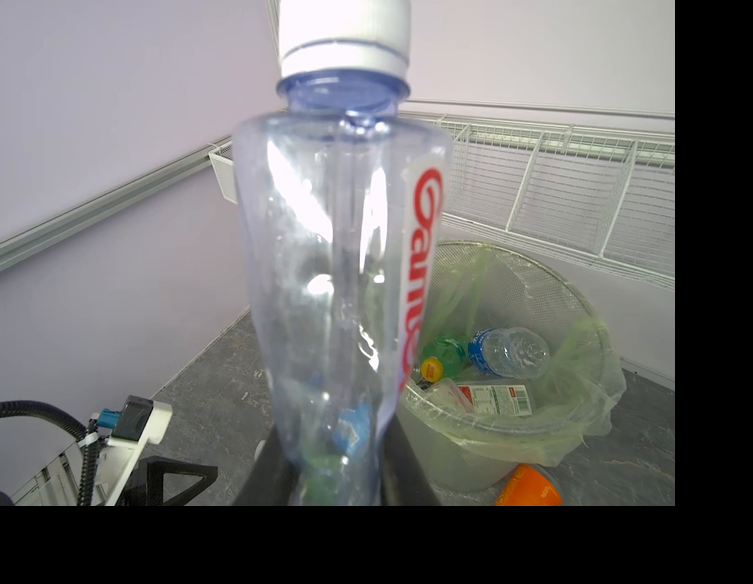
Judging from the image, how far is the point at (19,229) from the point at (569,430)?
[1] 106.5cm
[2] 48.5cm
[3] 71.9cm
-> 3
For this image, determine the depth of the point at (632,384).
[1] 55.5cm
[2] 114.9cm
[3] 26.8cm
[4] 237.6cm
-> 1
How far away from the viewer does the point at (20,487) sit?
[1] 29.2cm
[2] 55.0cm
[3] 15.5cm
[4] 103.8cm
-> 2
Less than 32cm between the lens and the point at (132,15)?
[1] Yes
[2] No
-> 2
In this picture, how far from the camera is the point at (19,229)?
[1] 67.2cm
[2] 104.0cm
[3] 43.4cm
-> 3
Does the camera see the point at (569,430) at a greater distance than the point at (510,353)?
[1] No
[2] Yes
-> 1
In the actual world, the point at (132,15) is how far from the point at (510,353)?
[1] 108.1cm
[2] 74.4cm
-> 2
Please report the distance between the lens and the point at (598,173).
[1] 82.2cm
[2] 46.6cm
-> 2
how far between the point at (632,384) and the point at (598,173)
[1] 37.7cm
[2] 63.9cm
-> 1
